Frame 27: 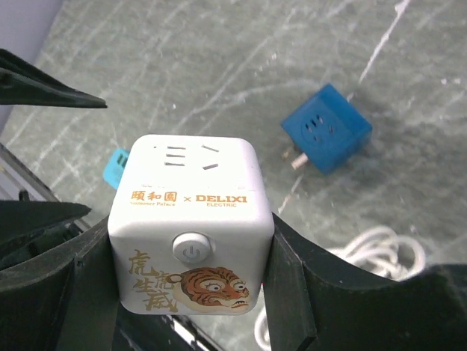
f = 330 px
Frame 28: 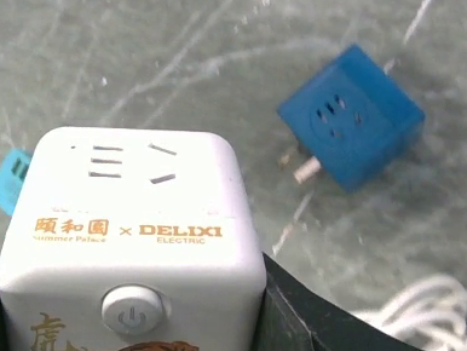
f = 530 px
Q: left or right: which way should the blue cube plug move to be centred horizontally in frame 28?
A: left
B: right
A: A: left
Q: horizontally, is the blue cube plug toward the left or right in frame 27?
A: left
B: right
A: B: right
